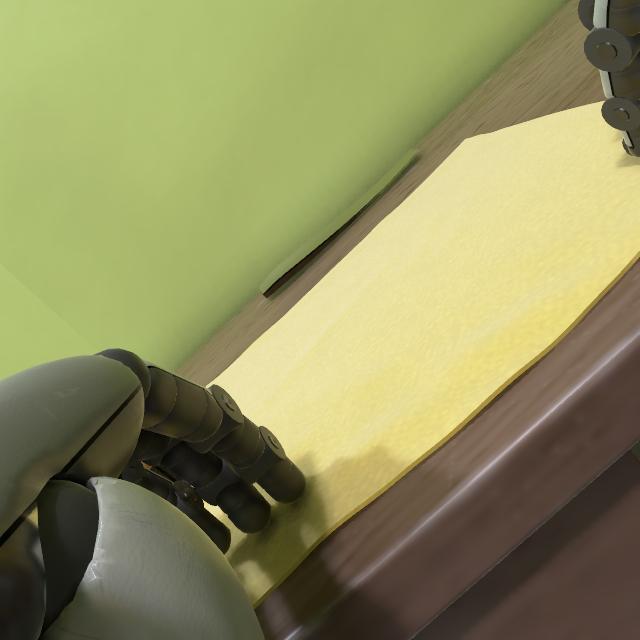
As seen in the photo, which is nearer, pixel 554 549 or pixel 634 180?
pixel 554 549

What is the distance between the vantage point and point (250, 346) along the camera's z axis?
1.212 ft

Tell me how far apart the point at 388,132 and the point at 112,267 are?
279mm

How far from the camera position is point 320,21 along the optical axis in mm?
487

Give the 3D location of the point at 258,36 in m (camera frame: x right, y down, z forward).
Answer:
(-0.053, -0.243, 0.484)

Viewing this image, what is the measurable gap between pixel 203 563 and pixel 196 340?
47.1 cm

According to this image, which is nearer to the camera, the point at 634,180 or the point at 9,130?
the point at 634,180

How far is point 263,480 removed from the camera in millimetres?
161

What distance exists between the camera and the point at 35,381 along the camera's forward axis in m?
0.087

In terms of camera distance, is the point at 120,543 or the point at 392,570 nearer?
the point at 120,543

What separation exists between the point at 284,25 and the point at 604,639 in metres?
0.486

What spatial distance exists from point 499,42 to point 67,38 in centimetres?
37.3

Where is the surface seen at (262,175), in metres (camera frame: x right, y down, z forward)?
(-0.052, -0.130, 0.510)

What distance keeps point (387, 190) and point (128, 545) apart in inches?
16.07

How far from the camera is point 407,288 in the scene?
0.240 metres

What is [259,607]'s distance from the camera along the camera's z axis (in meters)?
0.143

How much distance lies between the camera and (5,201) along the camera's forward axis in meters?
0.487

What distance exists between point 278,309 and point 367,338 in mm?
183

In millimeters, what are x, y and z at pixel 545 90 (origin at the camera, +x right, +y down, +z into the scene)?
(131, -133, 327)

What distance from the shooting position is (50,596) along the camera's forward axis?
0.065 metres

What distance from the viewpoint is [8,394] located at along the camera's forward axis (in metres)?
0.081

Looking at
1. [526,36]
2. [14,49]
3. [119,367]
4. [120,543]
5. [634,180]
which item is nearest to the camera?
[120,543]

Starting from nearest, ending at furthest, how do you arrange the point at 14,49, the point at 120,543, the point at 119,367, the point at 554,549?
the point at 120,543 → the point at 119,367 → the point at 554,549 → the point at 14,49
